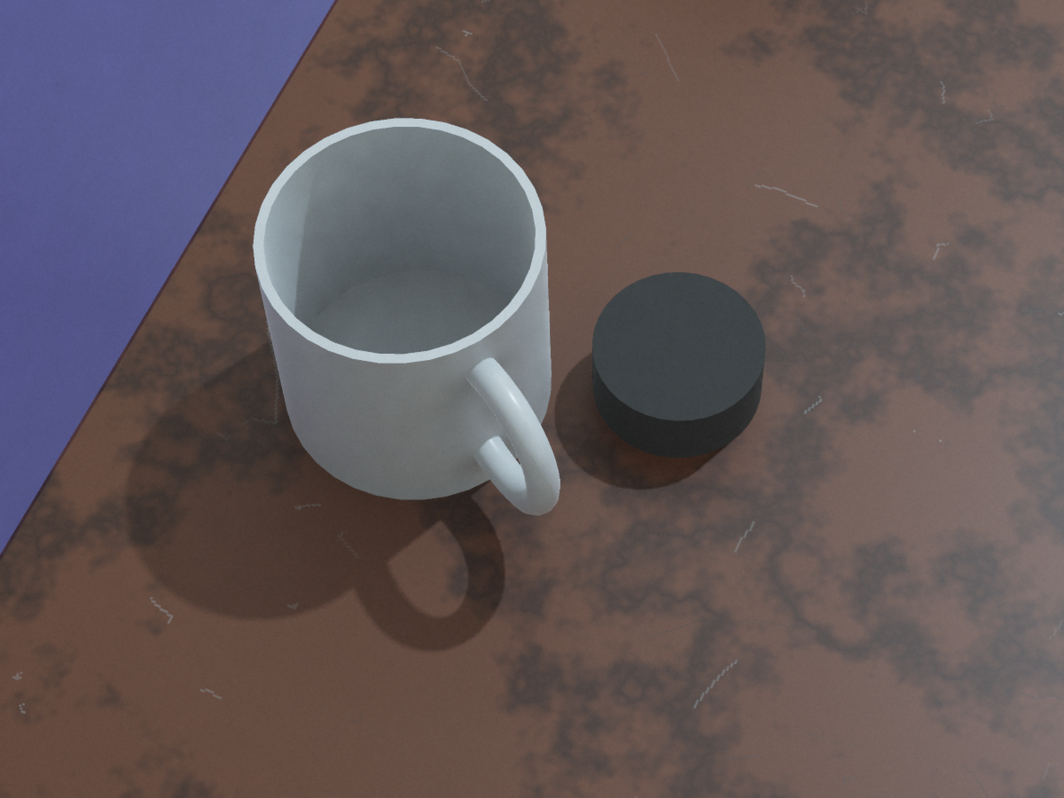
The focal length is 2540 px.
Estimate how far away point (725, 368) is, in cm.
78.0
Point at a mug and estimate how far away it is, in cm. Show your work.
Location: (408, 282)
Edges: (392, 119), (414, 499)
Apparent span = sqrt((414 - 392)^2 + (499 - 119)^2) = 381 px
True span ≈ 11.8 cm
Distance = focal length * true span / apparent span = 2540 * 11.8 / 381 = 78.7 cm
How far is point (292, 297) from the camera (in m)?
0.788
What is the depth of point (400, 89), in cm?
86.6
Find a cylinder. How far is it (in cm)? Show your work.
Location: (677, 364)
Edges: (679, 272), (679, 457)
Apparent span = 457 - 272 = 185 px
True span ≈ 5.8 cm
Distance = focal length * true span / apparent span = 2540 * 5.8 / 185 = 79.6 cm
